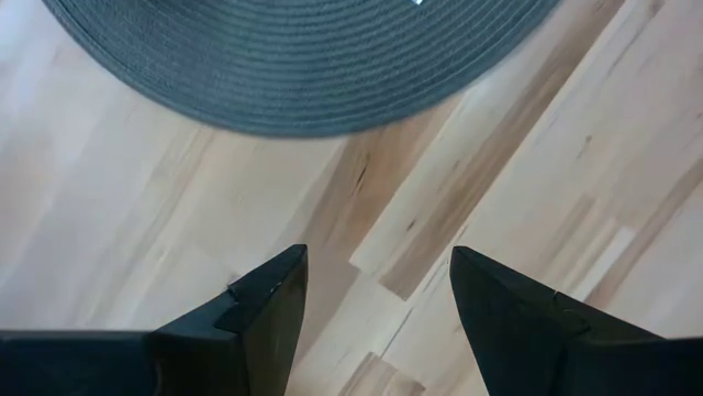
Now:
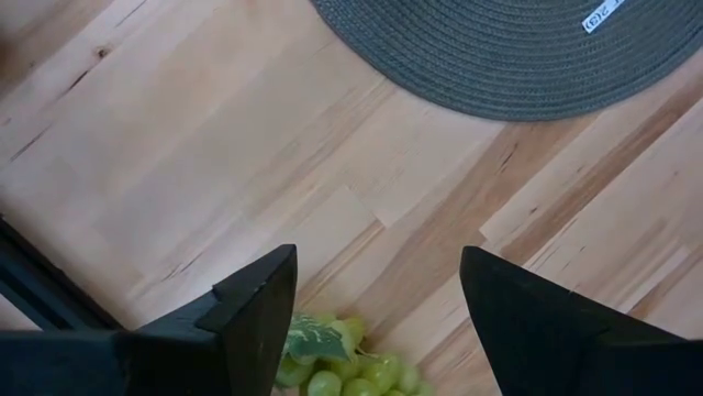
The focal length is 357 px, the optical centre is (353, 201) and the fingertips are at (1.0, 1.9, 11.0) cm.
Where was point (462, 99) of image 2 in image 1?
[289, 123]
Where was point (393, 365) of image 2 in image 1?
out of view
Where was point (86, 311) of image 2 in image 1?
out of view
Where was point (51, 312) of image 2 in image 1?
out of view
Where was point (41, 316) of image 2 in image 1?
out of view
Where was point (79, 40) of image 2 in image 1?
out of view
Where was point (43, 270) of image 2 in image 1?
out of view
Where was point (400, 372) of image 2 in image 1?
out of view
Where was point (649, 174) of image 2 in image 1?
[553, 147]
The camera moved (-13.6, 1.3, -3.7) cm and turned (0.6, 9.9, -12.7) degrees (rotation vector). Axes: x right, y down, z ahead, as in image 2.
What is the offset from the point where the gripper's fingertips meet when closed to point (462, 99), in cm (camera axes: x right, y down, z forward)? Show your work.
Same point in image 1: (289, 123)
Lens distortion: small
Corrected for the turn = (289, 123) rotated by (-0.6, -9.9, 12.7) degrees = (243, 104)
Shift in x = 243 − 462 = -219 px
Pixels from centre = 243 − 353 = -110 px
Depth = (focal length × move right − pixels from centre × move ahead) ÷ shift = (357 × (-13.6) − (-110) × (-3.7)) ÷ (-219) = (-4855.2 − 407) ÷ (-219) = -5262.2 ÷ (-219) = 24.0 cm
Right of the camera = (x − centre x) × depth ÷ focal length = (462 − 353) × 24.0 ÷ 357 = 7.3 cm
Down from the camera = (y − centre y) × depth ÷ focal length = (99 − 201) × 24.0 ÷ 357 = -6.9 cm
From the fingertips = (right, down, depth) − fingertips = (7.3, -6.9, 24.0) − (1.0, 1.9, 11.0) = (6.3, -8.8, 13.0) cm
Is that point where the fingertips would close? no
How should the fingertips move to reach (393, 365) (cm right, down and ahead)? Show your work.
Same point in image 1: out of view, so can't triangulate
Depth by eye ≈ 22.2 cm
Right of the camera = (x − centre x) × depth ÷ focal length = (393 − 353) × 22.2 ÷ 357 = 2.5 cm
Down from the camera = (y − centre y) × depth ÷ focal length = (365 − 201) × 22.2 ÷ 357 = 10.2 cm
From the fingertips = (right, down, depth) − fingertips = (2.5, 10.2, 22.2) − (1.0, 1.9, 11.0) = (1.5, 8.3, 11.2) cm
Is that point where the fingertips would close? no
